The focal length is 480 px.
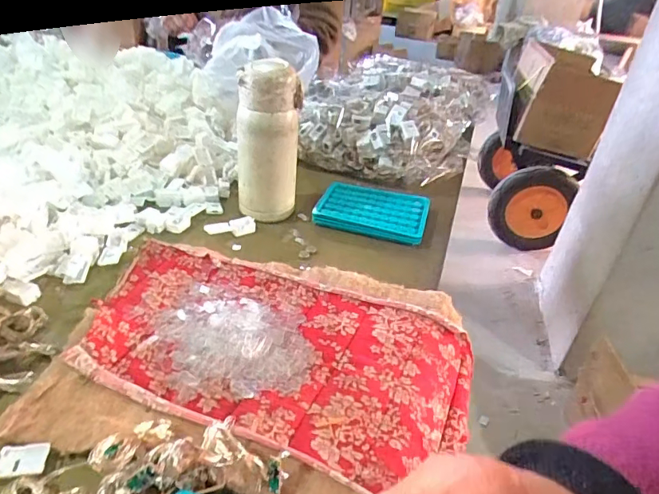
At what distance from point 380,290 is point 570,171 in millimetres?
1567

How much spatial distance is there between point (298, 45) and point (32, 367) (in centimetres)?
57.8

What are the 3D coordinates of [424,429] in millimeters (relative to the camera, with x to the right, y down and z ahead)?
(70, 135, 352)

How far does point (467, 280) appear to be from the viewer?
1.622 metres

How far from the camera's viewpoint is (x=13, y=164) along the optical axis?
543mm

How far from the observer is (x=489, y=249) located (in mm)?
1870

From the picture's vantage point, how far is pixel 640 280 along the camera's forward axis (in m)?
1.125

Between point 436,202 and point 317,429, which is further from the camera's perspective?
point 436,202

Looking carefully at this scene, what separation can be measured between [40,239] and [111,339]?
0.537 ft

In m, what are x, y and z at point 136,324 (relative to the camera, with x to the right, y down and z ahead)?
(-0.162, 0.065, 0.402)

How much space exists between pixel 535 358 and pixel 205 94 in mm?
1168

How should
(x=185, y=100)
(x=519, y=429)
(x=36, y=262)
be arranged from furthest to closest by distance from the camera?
1. (x=519, y=429)
2. (x=185, y=100)
3. (x=36, y=262)

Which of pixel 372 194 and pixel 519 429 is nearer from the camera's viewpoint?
pixel 372 194

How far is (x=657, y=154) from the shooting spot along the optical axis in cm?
103.4

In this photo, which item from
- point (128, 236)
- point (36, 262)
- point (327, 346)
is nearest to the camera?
point (327, 346)

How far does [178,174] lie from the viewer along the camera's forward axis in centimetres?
60.6

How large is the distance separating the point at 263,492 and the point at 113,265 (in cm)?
28.2

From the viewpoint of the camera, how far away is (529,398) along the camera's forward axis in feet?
4.093

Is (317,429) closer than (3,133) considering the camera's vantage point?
Yes

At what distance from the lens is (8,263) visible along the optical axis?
436 mm

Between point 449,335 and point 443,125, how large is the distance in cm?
33.9

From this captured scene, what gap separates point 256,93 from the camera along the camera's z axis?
1.618ft

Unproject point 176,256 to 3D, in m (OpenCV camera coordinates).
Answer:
(-0.153, 0.010, 0.479)
